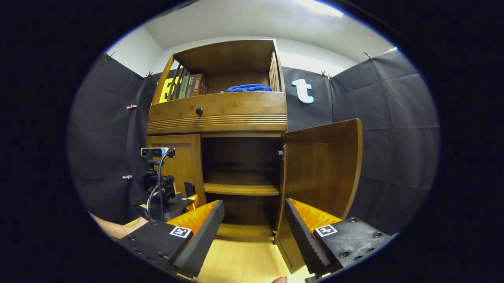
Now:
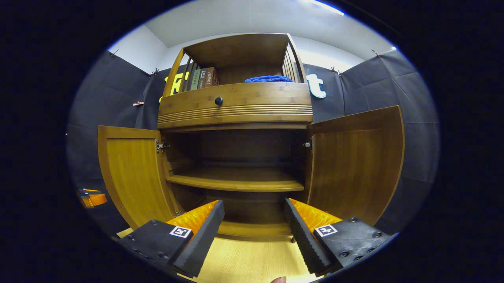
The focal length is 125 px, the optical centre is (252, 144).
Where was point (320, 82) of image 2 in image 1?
[308, 87]
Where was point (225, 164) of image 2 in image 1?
[211, 168]
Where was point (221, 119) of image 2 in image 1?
[201, 128]
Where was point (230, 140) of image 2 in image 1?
[216, 145]
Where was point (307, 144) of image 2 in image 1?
[280, 152]
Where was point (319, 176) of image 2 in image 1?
[289, 183]
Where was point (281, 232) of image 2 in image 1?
[262, 233]
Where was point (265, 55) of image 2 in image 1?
[251, 62]
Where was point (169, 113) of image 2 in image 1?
[157, 120]
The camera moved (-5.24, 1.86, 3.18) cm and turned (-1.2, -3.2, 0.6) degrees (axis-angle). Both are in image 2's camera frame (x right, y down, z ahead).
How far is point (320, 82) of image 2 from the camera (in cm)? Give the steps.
Same point in image 1: (308, 87)
Lens distortion: too large to triangulate
Depth by eye ≈ 88.3 cm
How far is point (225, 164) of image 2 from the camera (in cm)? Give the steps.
Same point in image 1: (211, 168)
Lens distortion: small
With the camera's turn undone = (211, 168) rotated by (1.2, 3.2, -0.6) degrees = (219, 165)
Parallax in x = 219 - 225 = -6 px, too small to triangulate
Depth by eye ≈ 75.1 cm
